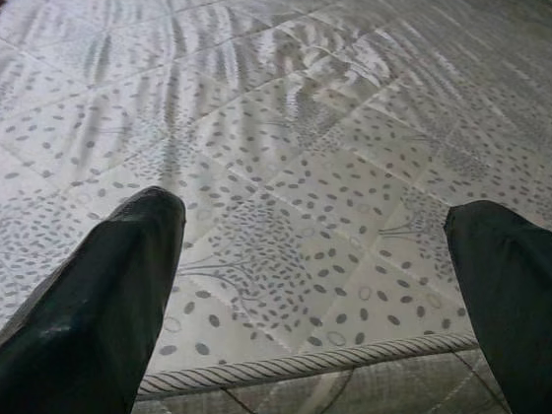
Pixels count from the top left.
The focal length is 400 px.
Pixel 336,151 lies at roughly 0.387 meters from the camera.
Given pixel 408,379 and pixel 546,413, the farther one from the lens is pixel 408,379.
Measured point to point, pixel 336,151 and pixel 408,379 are 0.213 meters apart.
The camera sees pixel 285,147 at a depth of 0.375 meters.
